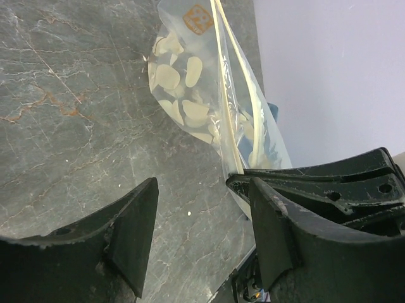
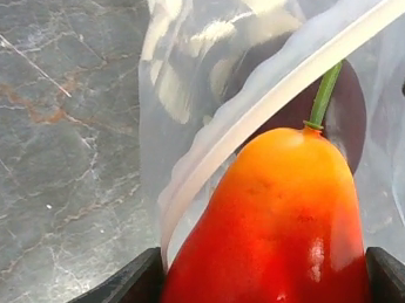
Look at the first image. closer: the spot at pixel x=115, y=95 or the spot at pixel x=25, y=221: The spot at pixel x=25, y=221.
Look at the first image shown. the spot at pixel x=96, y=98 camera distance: 25.0 centimeters.
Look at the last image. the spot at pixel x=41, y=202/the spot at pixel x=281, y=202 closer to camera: The spot at pixel x=281, y=202.
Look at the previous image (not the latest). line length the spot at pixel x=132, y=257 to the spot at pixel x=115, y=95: 21.5 centimeters.
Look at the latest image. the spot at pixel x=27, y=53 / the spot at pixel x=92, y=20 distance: 3.9 centimeters.
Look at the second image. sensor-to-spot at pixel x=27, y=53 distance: 24.1 centimeters.
